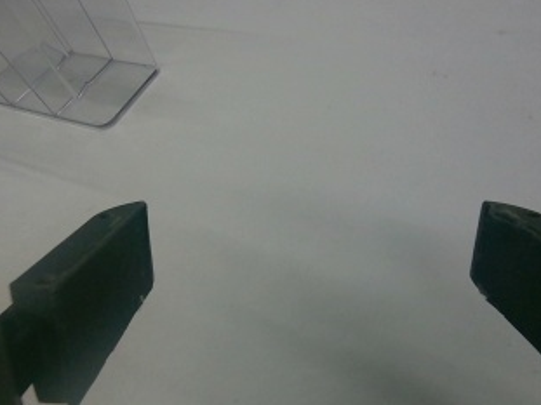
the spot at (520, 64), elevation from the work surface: 0 inches
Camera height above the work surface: 6 inches
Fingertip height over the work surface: 2 inches
